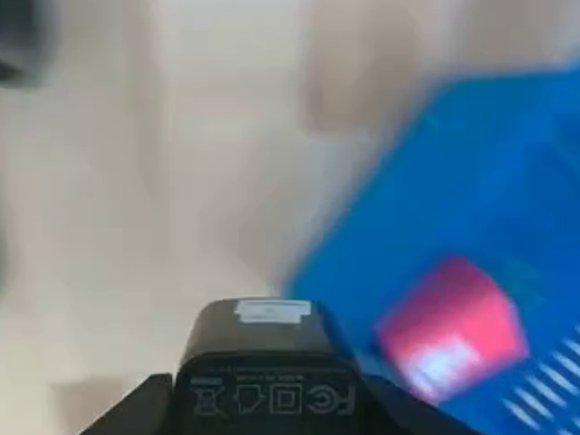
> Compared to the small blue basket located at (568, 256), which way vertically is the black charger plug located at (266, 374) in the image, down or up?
down
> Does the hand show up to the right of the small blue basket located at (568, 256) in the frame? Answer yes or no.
no
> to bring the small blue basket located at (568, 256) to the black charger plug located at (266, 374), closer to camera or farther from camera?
closer
